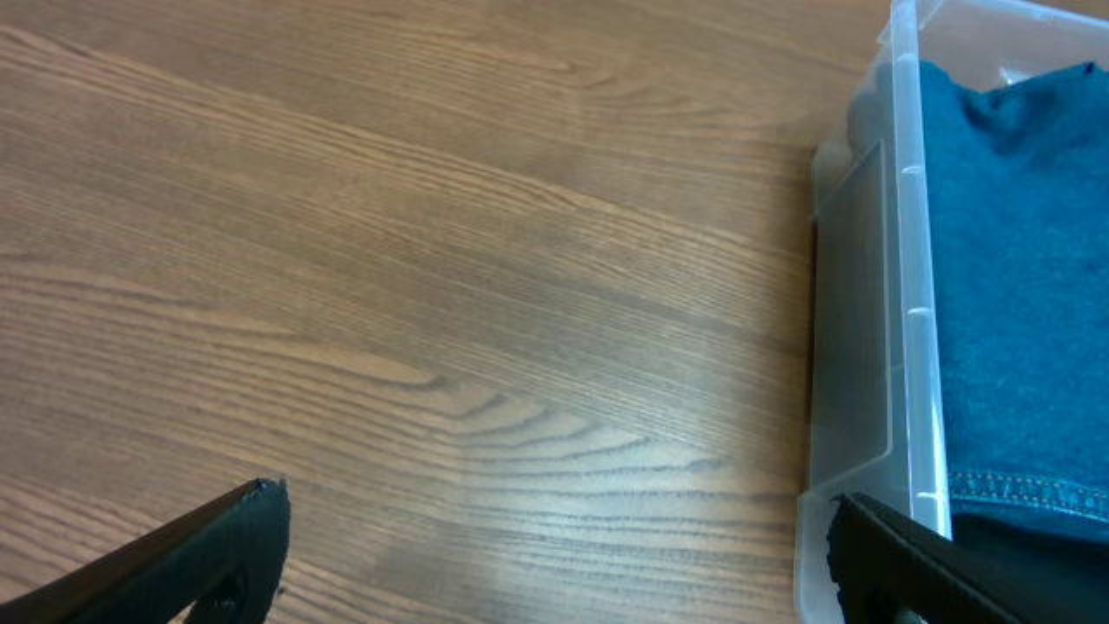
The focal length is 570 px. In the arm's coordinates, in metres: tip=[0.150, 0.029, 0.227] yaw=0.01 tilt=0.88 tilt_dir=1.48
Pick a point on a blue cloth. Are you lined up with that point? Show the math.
Blue cloth: pixel (1014, 137)
Where the gripper would land if lowered vertically: (501, 545)
Gap right in the image ≈ 0.295 m
Gap up in the image ≈ 0.230 m
Image right, in the arm's axes = (cos(yaw), sin(yaw)) = (cos(0.01), sin(0.01)) = (1.000, 0.010)
Image up, in the arm's axes = (-sin(yaw), cos(yaw)) = (-0.010, 1.000)
Move = gap right * image right + gap up * image up = 0.295 * (1.000, 0.010) + 0.230 * (-0.010, 1.000) = (0.293, 0.233) m
Goal = tip + move = (0.150, 0.029) + (0.293, 0.233) = (0.443, 0.262) m
Distance to move = sqrt(0.293^2 + 0.233^2) = 0.374 m
Lined up (within 0.02 m)? 0.374 >= 0.02, so no
